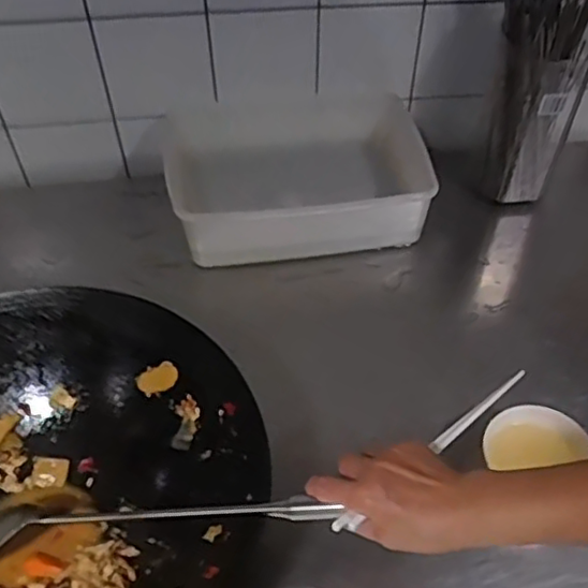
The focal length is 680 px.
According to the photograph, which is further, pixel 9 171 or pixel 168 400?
pixel 9 171

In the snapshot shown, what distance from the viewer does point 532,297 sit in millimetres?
837

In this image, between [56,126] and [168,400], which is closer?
[168,400]

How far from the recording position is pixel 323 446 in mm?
746

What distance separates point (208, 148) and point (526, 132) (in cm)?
41.7

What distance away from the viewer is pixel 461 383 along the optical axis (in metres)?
0.78

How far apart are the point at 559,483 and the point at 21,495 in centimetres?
51.0

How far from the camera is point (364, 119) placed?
940mm

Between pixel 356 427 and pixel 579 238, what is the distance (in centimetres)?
40.5

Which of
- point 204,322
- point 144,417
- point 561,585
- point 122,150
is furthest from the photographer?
point 122,150

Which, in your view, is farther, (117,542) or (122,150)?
(122,150)

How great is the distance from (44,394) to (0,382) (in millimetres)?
43

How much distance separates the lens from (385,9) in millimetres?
842

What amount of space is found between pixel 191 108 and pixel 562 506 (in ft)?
2.25

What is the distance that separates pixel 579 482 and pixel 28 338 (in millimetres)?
542

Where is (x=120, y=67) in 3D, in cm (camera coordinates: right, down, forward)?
(-20.6, -27.0, 86.2)

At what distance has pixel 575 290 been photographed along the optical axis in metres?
0.83

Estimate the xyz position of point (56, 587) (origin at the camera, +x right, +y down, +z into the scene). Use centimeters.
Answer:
(-21.7, 26.9, 62.1)

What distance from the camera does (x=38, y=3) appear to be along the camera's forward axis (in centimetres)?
78.8

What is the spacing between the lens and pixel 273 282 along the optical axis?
2.885 feet

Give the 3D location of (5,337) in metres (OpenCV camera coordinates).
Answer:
(-0.288, 0.045, 0.709)

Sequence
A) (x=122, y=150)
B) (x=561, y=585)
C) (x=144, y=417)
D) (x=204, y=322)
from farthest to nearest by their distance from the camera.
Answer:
1. (x=122, y=150)
2. (x=204, y=322)
3. (x=144, y=417)
4. (x=561, y=585)

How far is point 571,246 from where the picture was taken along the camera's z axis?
2.901ft
